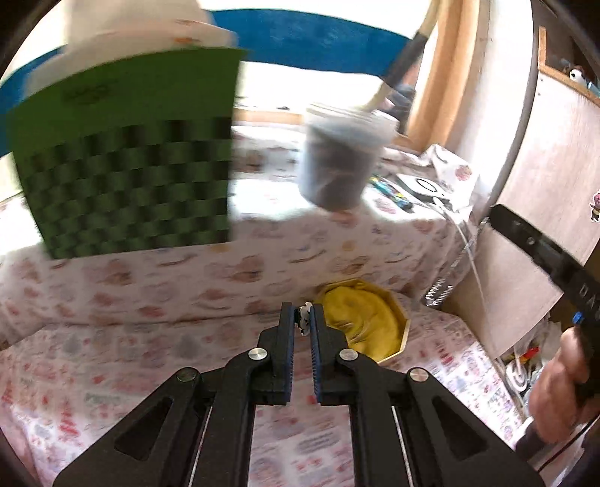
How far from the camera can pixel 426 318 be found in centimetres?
33.9

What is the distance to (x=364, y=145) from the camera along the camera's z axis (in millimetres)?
185

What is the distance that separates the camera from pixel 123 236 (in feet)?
0.41

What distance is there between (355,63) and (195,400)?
25.7 centimetres

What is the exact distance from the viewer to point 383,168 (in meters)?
0.32

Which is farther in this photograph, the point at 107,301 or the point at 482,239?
the point at 482,239

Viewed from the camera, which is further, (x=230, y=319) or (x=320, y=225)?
(x=230, y=319)

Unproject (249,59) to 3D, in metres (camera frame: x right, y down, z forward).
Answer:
(-0.047, -0.182, 0.160)

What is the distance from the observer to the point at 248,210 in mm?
195

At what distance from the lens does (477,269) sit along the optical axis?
0.33 m

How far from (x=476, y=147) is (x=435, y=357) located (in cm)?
36.8

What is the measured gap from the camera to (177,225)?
0.14 meters

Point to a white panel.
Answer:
[543,187]

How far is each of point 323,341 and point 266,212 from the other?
0.445 feet

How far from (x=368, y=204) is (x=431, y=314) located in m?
0.25

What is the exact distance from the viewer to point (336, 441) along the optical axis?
17.2 centimetres

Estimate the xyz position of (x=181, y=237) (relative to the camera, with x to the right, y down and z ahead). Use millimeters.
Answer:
(-82, -9, 147)

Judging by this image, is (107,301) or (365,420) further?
(107,301)
